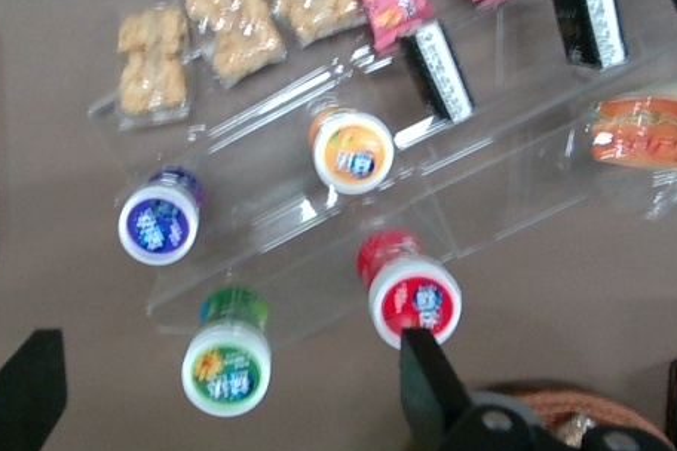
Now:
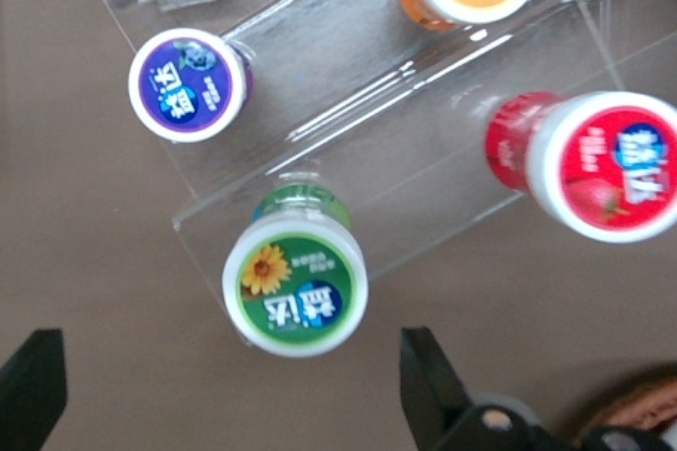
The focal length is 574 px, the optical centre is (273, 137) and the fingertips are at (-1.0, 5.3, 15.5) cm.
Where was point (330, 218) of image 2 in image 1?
[248, 330]
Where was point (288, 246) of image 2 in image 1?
[222, 353]
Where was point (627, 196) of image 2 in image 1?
[420, 326]
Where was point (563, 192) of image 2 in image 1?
[384, 323]
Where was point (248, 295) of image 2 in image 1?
[197, 381]
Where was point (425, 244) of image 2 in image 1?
[316, 324]
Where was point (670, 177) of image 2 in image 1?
[443, 315]
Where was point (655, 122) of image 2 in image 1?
[436, 285]
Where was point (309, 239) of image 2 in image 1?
[234, 349]
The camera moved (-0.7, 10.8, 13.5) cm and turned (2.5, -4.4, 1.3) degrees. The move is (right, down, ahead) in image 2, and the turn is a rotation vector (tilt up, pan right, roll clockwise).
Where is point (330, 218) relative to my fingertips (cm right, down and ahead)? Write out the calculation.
In image 1: (248, 330)
Lens distortion: small
Without the rotation = (248, 330) rotated by (-2.5, 4.4, -1.3) degrees = (297, 358)
Shift in y = 358 - 218 = 140 px
Pixels from centre = 358 - 137 = 221 px
Depth = (focal length * move down - pixels from centre * move ahead) / shift = (574 * 10.8 - 221 * 13.5) / 140 = (6199.2 - 2983.5) / 140 = 3215.7 / 140 = 23.0 cm
Right of the camera = (x - centre x) * depth / focal length = (330 - 273) * 23.0 / 574 = 2.3 cm
Down from the camera = (y - centre y) * depth / focal length = (218 - 137) * 23.0 / 574 = 3.2 cm
Offset = (right, down, depth) - fingertips = (2.3, 3.2, 23.0) - (-1.0, 5.3, 15.5) = (3.3, -2.1, 7.5) cm
Is that point where the fingertips would close? no
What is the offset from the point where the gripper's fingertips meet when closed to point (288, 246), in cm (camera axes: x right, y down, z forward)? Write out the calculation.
In image 1: (222, 353)
Lens distortion: small
Without the rotation = (222, 353) rotated by (-2.5, 4.4, -1.3) degrees = (271, 382)
Shift in y = 382 - 246 = 136 px
Pixels from centre = 382 - 137 = 245 px
Depth = (focal length * move down - pixels from centre * move ahead) / shift = (574 * 10.8 - 245 * 13.5) / 136 = (6199.2 - 3307.5) / 136 = 2891.7 / 136 = 21.3 cm
Right of the camera = (x - centre x) * depth / focal length = (288 - 273) * 21.3 / 574 = 0.6 cm
Down from the camera = (y - centre y) * depth / focal length = (246 - 137) * 21.3 / 574 = 4.0 cm
Offset = (right, down, depth) - fingertips = (0.6, 4.0, 21.3) - (-1.0, 5.3, 15.5) = (1.6, -1.3, 5.8) cm
Is that point where the fingertips would close? no
